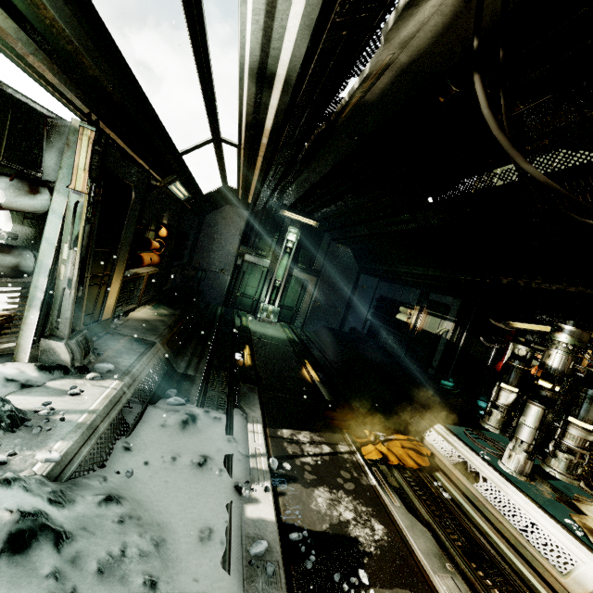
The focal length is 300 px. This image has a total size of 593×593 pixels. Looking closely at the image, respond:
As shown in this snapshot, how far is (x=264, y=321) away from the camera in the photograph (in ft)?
39.2

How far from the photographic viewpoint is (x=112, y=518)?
7.04 feet

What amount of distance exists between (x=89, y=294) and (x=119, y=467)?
243cm

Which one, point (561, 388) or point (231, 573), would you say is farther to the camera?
point (561, 388)

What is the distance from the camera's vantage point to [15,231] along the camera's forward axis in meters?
3.23

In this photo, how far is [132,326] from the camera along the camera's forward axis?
18.2ft

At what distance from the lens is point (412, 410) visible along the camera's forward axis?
630cm

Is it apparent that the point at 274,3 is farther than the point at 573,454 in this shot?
No

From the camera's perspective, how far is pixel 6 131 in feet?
9.32

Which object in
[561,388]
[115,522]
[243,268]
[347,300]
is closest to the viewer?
[115,522]

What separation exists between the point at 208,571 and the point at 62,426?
1.71 metres

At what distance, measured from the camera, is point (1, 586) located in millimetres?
1457

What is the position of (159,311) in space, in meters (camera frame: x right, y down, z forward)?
(-3.27, 0.37, 7.09)

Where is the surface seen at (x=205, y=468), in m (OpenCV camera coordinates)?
(-0.98, 1.84, 3.18)

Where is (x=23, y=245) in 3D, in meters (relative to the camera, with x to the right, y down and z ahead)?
(-3.09, -0.58, 3.36)

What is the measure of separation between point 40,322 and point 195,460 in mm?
2312

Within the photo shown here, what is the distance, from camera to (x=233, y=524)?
106 inches

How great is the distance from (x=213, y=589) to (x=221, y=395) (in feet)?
9.74

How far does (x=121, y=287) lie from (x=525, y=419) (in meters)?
6.99

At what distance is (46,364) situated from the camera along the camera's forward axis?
3.26 meters

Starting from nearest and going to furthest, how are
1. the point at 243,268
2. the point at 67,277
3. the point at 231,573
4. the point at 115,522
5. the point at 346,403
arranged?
the point at 115,522, the point at 231,573, the point at 67,277, the point at 346,403, the point at 243,268

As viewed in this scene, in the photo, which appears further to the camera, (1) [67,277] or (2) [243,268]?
(2) [243,268]

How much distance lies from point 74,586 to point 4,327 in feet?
10.9
